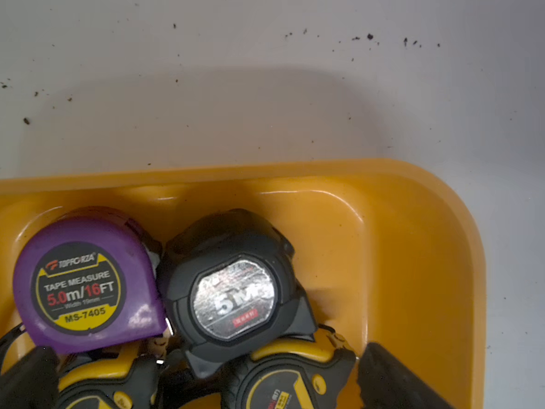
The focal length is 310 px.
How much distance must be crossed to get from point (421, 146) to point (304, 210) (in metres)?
0.082

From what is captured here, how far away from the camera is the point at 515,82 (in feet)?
0.730

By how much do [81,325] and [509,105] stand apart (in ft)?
0.900

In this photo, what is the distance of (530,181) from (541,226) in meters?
0.029

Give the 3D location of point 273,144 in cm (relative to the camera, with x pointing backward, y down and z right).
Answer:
(-18.9, -3.4, 0.0)

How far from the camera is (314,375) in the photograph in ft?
0.562

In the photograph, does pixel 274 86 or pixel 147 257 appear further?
pixel 274 86

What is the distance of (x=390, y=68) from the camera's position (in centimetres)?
20.1

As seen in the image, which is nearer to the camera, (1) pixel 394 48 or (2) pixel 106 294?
(2) pixel 106 294

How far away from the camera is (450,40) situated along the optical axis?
0.208m

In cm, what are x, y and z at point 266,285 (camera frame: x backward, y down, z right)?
(-15.2, 3.5, -0.4)

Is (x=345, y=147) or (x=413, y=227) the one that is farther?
(x=345, y=147)

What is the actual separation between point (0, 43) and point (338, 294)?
0.791ft

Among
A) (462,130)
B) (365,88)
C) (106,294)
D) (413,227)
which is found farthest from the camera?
(462,130)

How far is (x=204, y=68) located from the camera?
0.563 feet

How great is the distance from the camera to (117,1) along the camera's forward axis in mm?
154

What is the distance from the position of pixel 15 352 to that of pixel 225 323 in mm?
126

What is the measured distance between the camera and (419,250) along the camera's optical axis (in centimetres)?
17.6

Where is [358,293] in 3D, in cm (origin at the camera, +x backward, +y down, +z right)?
(-21.3, 5.1, 5.1)

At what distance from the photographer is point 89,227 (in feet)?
0.447

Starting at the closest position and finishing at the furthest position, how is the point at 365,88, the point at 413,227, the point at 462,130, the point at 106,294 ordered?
the point at 106,294
the point at 413,227
the point at 365,88
the point at 462,130

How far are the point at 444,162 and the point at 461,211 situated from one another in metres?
0.080

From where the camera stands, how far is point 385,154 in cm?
20.7
